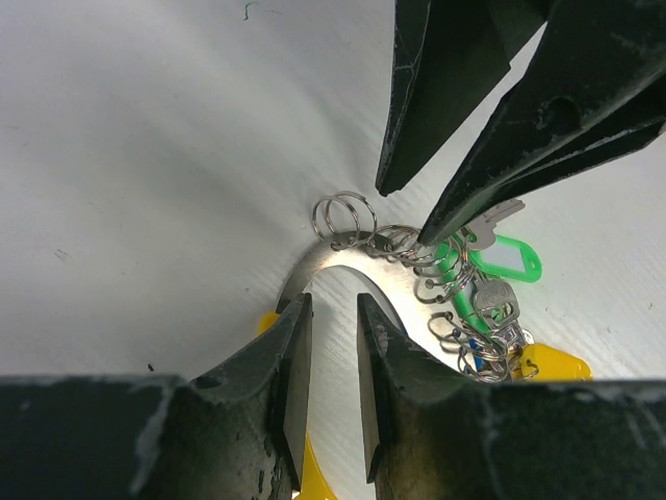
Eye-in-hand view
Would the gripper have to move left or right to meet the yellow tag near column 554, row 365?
right
